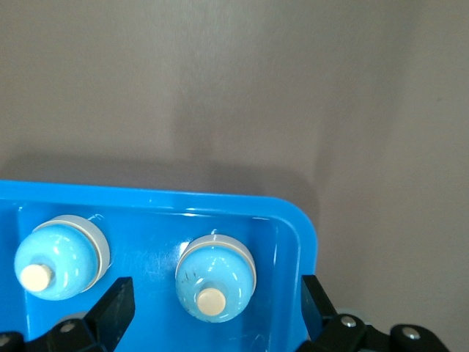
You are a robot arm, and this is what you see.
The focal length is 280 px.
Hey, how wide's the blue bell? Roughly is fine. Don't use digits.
Six centimetres.
